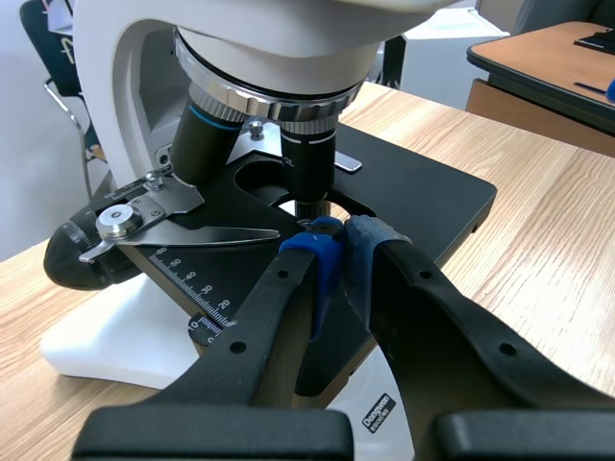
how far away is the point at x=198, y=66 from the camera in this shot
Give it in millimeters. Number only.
120
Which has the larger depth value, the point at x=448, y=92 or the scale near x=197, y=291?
point at x=448, y=92
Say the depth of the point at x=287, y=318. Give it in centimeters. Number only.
8.3
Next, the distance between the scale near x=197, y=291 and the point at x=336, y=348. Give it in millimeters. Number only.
54
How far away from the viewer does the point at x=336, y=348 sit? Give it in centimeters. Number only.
12.7
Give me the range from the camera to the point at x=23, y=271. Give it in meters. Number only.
0.395
